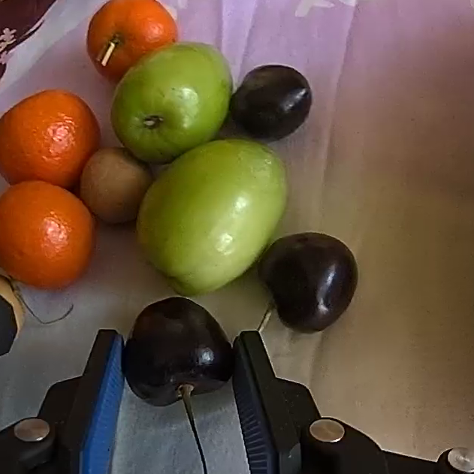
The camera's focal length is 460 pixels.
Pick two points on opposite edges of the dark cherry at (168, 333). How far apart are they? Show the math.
True span ≈ 2.4 cm
Edges: (158, 301), (186, 386)
Apparent span = √((186 - 158)² + (386 - 301)²) = 89 px
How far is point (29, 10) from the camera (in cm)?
24.1
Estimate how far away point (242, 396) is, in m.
0.103
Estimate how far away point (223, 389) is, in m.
0.125
